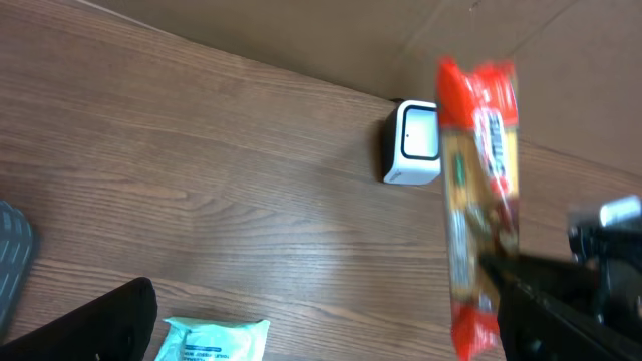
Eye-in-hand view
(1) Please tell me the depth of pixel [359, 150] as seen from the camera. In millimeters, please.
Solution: 571 millimeters.
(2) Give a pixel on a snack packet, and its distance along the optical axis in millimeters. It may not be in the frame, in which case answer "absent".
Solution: [479, 201], 286 millimeters
